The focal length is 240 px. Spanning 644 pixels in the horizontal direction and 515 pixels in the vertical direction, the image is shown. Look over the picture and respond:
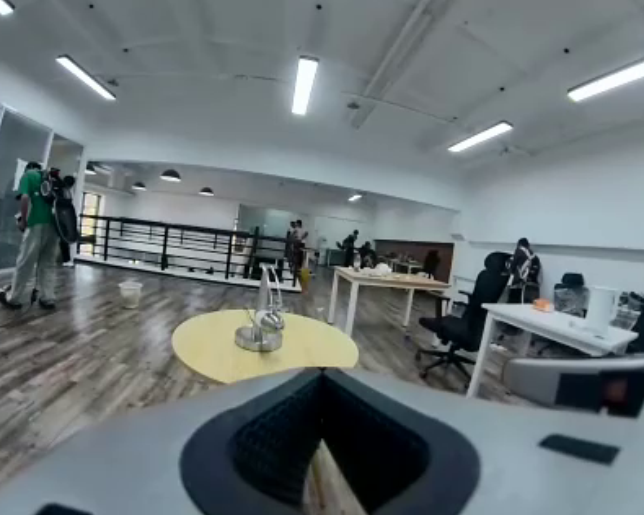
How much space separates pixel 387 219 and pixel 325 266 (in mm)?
1952

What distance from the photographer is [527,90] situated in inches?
89.66

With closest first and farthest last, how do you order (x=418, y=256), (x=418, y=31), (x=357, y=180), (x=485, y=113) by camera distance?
(x=418, y=31), (x=485, y=113), (x=357, y=180), (x=418, y=256)

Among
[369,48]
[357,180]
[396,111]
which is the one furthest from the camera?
[357,180]

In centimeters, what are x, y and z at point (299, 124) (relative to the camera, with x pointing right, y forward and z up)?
(-43.1, 428.0, 251.4)

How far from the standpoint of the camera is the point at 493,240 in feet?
13.638

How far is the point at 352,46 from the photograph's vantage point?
2.580 m

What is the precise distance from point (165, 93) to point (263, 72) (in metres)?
2.161

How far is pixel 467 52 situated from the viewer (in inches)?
83.91

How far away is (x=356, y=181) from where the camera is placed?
179.16 inches

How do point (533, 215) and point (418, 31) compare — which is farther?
point (533, 215)

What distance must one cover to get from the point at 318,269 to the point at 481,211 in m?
3.831

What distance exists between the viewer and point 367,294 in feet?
17.207

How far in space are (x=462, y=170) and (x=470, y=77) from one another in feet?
8.716

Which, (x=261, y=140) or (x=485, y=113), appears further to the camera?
(x=261, y=140)

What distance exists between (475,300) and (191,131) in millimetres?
5080

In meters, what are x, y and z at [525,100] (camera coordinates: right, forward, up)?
(2.838, 2.459, 2.149)

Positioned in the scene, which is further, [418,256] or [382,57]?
[418,256]

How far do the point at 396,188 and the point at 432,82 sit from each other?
214.2 centimetres

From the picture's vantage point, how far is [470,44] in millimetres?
1998

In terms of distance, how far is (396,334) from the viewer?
2969mm

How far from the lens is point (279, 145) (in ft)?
14.025

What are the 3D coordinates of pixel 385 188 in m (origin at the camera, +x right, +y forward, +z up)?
(1.252, 4.646, 1.358)
